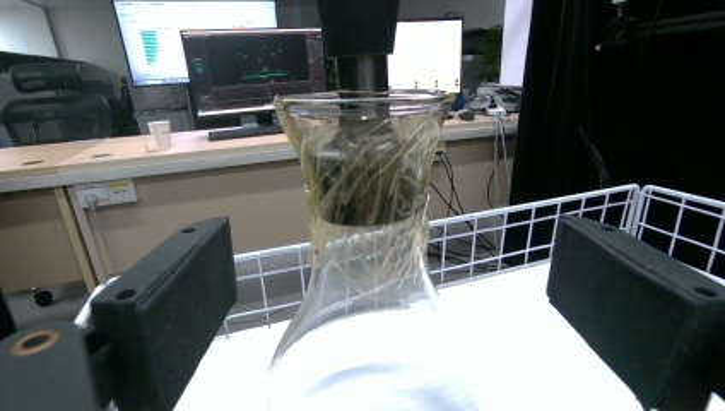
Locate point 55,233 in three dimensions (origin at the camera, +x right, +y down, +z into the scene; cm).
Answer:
(-103.1, 9.4, 123.6)

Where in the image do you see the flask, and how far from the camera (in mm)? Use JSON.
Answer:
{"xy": [368, 257], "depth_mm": 106}

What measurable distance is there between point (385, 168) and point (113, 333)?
6.5 cm

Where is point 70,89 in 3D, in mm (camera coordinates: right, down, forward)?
(-1814, -720, 2289)

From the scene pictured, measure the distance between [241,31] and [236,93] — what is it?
25.1cm

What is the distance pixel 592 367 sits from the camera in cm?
19.2

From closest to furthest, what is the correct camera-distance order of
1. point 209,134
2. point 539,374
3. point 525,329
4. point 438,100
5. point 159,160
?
point 438,100 < point 539,374 < point 525,329 < point 159,160 < point 209,134

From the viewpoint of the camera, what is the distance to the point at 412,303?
4.50 inches

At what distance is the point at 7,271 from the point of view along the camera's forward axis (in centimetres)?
123.6

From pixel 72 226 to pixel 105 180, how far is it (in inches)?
7.78

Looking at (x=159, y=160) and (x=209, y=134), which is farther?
(x=209, y=134)

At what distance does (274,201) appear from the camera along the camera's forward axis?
1.469 m

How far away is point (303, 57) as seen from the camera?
166.2 cm

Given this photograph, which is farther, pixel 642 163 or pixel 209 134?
pixel 209 134

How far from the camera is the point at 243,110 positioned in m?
1.650

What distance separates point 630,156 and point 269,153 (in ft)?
3.915

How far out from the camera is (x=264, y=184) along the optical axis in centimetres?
143.0

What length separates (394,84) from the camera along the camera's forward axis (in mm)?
1822
